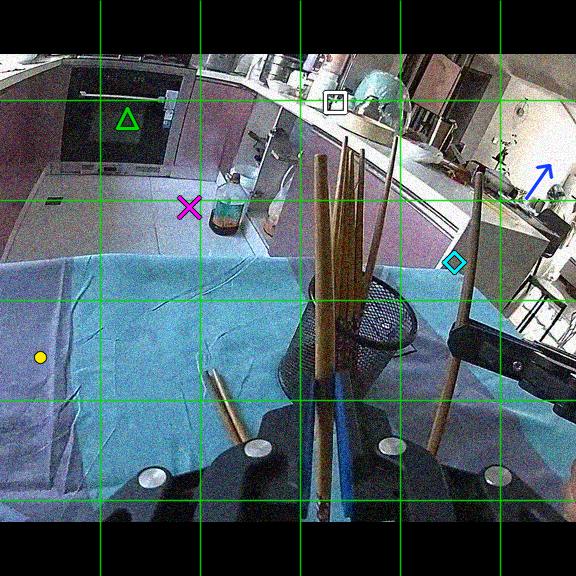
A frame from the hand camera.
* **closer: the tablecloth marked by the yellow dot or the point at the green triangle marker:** The tablecloth marked by the yellow dot.
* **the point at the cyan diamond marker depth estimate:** 0.8 meters.
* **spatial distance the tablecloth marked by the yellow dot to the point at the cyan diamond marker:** 0.8 meters.
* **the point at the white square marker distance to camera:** 1.5 meters.
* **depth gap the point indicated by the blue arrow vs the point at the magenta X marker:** 2.2 meters.
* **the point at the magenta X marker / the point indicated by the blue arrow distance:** 5.5 meters.
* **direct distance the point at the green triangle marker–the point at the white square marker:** 1.3 meters.
